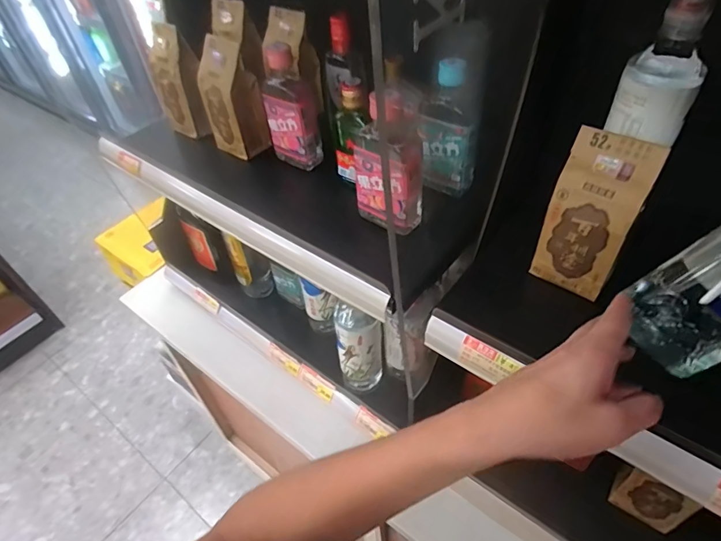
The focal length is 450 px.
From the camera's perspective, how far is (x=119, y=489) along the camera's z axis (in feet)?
4.429

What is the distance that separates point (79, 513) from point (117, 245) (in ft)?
3.023

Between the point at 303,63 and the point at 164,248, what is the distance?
483 mm

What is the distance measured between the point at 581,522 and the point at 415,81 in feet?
2.253

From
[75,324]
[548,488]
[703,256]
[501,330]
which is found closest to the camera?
[703,256]

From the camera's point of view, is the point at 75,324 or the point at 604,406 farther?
the point at 75,324

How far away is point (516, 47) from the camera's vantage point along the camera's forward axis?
1.558 ft

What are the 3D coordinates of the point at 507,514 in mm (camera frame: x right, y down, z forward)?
(190, 314, 580)

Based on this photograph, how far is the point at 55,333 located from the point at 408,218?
1.775 m

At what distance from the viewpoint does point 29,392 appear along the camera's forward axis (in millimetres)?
1598

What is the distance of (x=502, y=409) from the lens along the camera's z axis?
0.272m

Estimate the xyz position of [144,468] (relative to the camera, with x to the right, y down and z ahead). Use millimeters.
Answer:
(-672, 616, 1398)

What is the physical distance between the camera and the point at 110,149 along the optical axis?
2.156 feet

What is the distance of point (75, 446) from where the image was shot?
144.8 centimetres

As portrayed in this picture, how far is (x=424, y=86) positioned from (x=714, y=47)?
0.345 m

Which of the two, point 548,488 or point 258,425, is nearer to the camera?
point 548,488

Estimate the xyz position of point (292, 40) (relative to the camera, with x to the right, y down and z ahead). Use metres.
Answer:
(-0.095, -0.324, 0.632)

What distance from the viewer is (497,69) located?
49.2 centimetres

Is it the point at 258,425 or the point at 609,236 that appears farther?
the point at 258,425

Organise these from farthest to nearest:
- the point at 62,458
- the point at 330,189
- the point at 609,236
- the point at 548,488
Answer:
the point at 62,458 → the point at 548,488 → the point at 330,189 → the point at 609,236

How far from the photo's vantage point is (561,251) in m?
0.421

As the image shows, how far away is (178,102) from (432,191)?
39.7cm

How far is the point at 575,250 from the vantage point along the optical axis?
410mm
